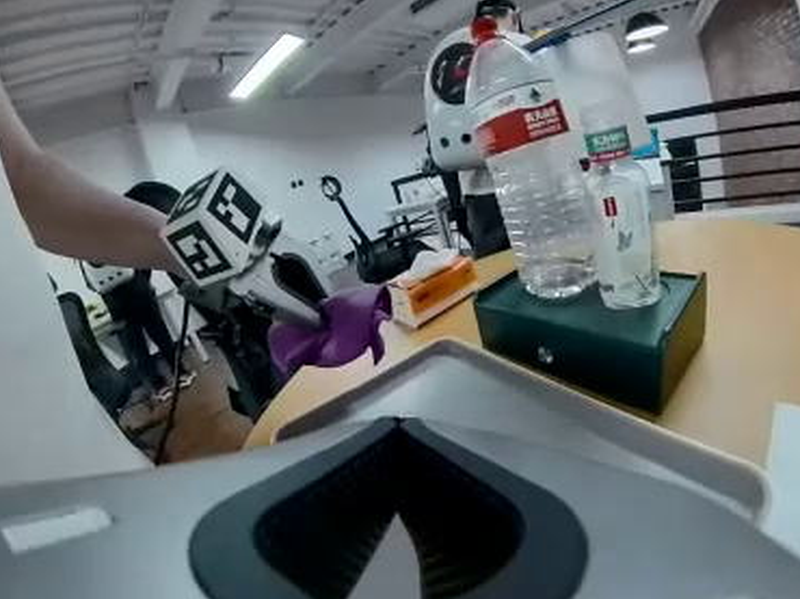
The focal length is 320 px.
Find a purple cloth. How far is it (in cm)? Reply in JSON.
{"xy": [353, 316], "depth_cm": 33.3}
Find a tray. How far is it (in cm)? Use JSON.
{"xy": [459, 385], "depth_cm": 35.8}
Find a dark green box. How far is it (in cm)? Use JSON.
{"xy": [632, 360], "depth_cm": 24.0}
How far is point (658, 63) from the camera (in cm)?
331.9
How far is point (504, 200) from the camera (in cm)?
35.6
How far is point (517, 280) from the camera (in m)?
0.435
